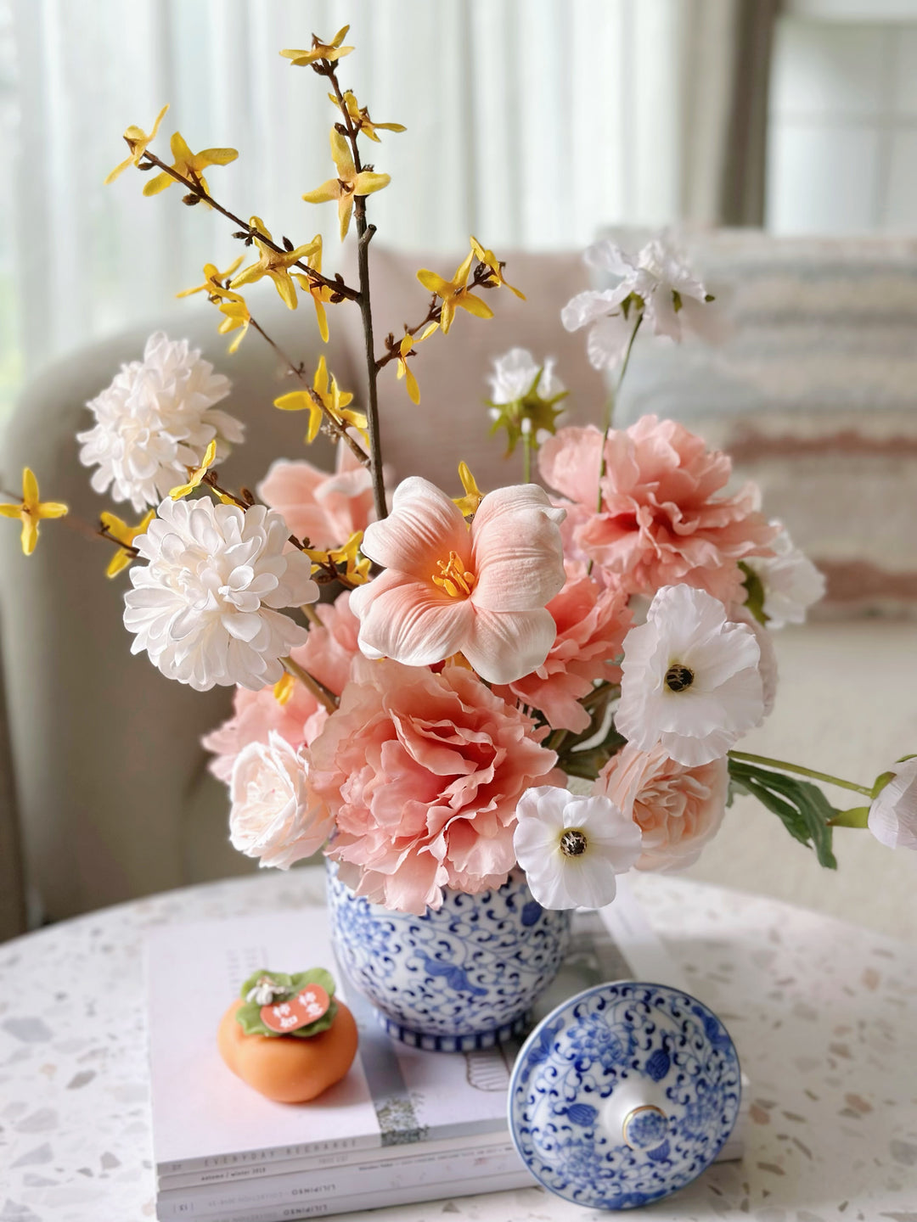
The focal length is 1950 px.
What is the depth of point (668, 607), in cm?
83.5
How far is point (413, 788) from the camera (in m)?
0.890
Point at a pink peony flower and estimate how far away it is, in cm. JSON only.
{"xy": [423, 781], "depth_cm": 89.2}
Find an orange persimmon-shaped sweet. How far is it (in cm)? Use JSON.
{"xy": [289, 1057], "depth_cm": 99.8}
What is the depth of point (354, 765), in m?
0.903
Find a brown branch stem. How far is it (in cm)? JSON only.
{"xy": [363, 310], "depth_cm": 88.3}
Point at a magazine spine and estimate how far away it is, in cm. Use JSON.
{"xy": [330, 1161], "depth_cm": 98.2}
